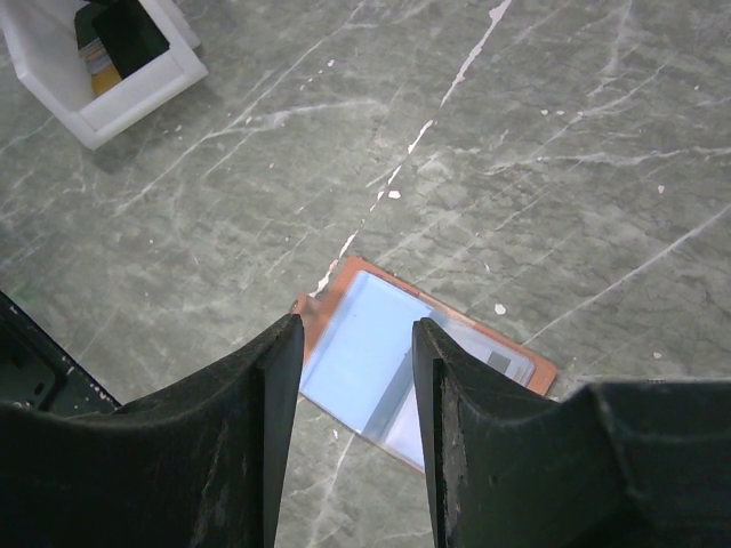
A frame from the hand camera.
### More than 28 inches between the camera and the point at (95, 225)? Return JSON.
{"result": false}

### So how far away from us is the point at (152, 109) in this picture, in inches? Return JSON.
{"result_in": 15.0}

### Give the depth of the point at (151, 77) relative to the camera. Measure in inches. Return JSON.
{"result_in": 14.2}

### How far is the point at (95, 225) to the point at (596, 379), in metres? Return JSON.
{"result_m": 0.414}

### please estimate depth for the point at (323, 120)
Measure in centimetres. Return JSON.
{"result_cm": 35.8}

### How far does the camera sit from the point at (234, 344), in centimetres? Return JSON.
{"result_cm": 34.0}

